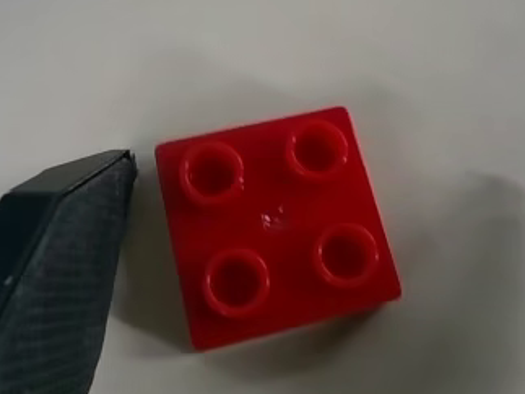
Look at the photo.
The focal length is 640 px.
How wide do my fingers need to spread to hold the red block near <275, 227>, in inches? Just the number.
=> 1.3
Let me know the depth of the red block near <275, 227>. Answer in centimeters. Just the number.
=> 9.9
